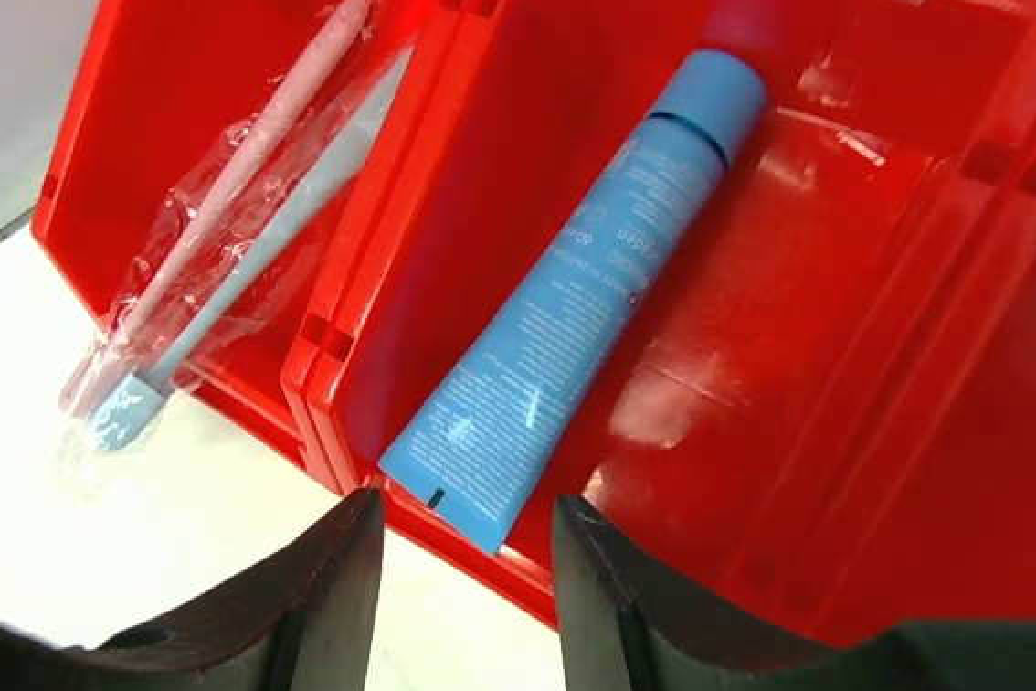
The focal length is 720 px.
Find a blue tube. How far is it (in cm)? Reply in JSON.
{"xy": [581, 293], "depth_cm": 20.3}
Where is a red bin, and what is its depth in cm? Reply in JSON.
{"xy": [812, 348], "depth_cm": 21.3}
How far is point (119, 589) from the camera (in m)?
0.323
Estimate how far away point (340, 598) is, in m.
0.104
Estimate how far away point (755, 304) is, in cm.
21.9
